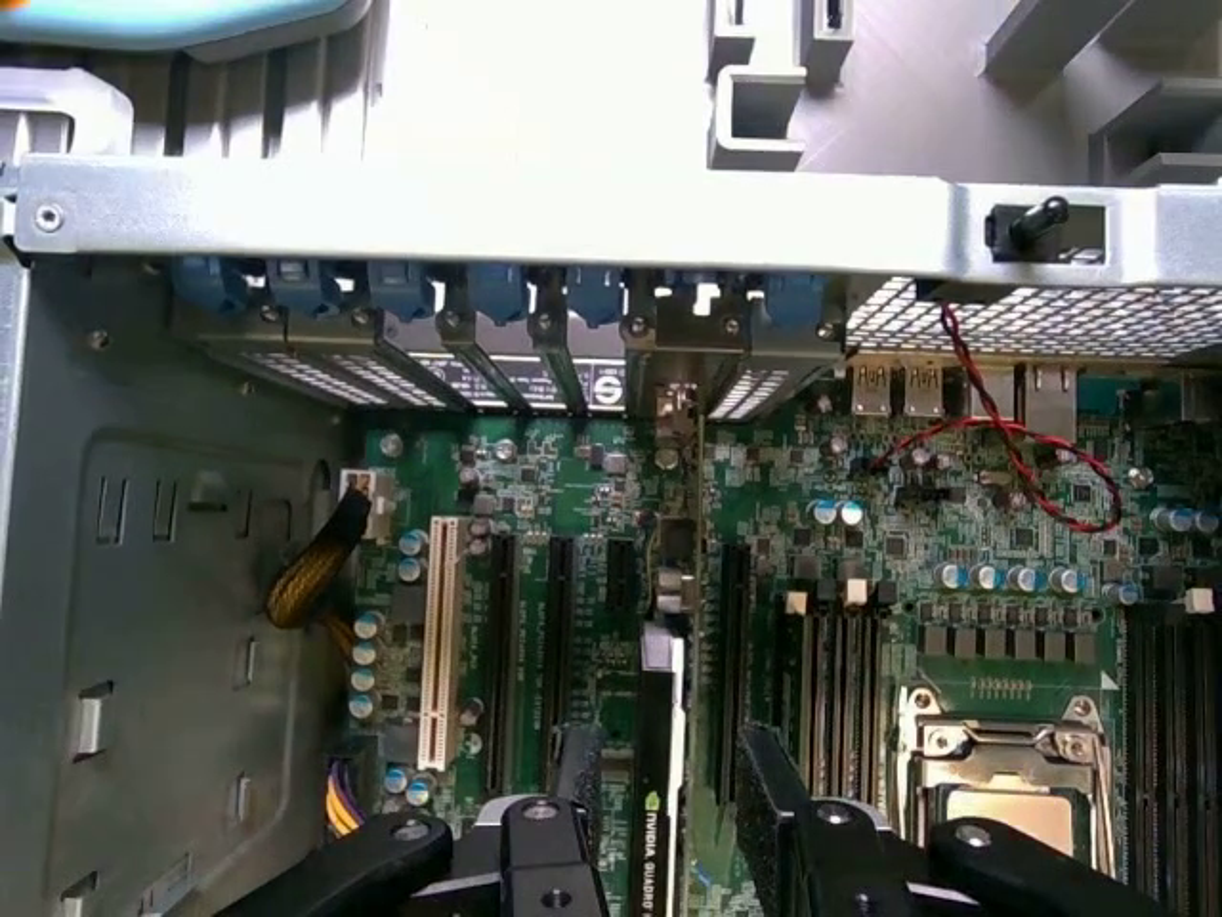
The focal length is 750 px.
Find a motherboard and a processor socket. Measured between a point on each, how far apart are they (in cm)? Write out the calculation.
Motherboard: at (951, 654), depth ≈ 26.2 cm
Processor socket: at (1037, 778), depth ≈ 25.5 cm
Offset across the image ≈ 4.9 cm
Depth offset = 26.2 - 25.5 = 0.7 cm
Total distance = sqrt(offset across the image^2 + depth offset^2) = sqrt(4.9^2 + 0.7^2) = 4.9 cm
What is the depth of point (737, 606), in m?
0.263
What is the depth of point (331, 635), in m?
0.268
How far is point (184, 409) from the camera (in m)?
0.177
